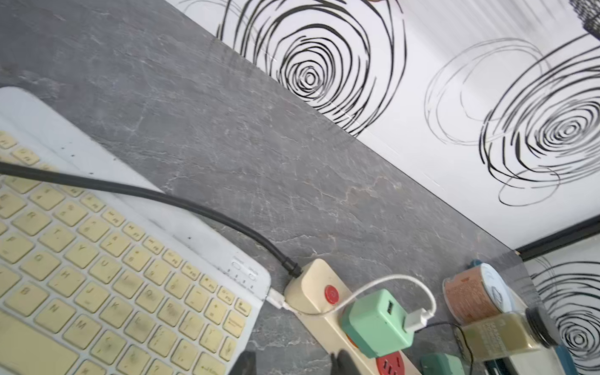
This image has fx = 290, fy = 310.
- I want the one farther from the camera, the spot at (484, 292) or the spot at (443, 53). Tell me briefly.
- The spot at (443, 53) sits farther back.
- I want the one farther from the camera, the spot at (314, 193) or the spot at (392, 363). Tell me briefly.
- The spot at (314, 193) sits farther back.
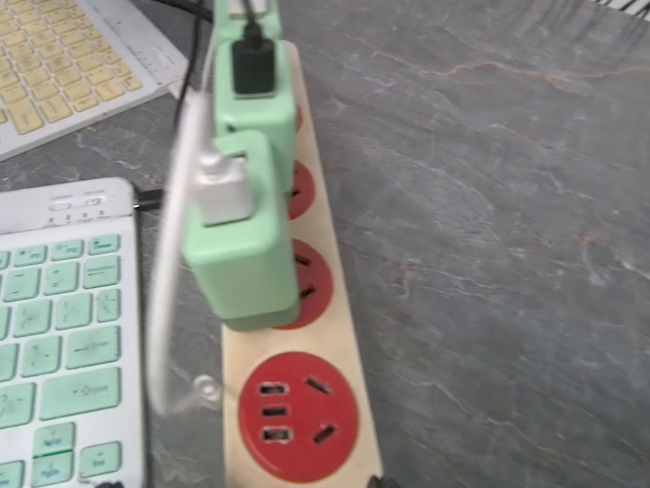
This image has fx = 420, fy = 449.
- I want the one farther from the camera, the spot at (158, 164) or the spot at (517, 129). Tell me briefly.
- The spot at (517, 129) sits farther back.
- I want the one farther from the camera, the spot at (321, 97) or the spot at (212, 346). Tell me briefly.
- The spot at (321, 97) sits farther back.
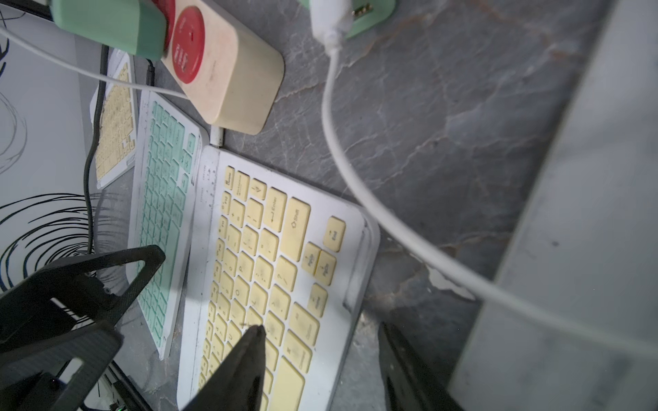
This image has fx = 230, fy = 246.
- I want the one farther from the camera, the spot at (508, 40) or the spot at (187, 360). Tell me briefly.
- The spot at (187, 360) sits farther back.
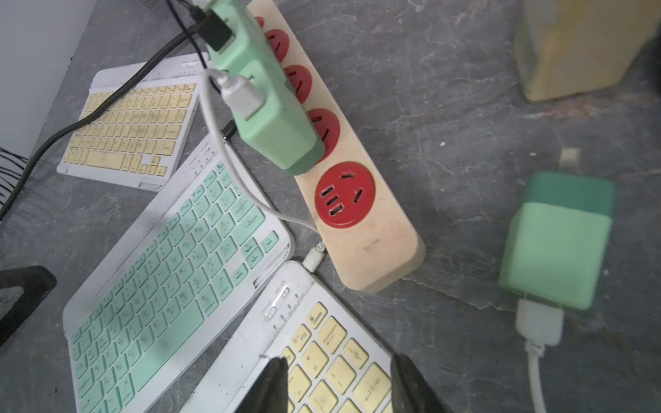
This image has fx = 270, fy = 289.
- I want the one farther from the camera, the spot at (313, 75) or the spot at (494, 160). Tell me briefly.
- The spot at (313, 75) sits farther back.
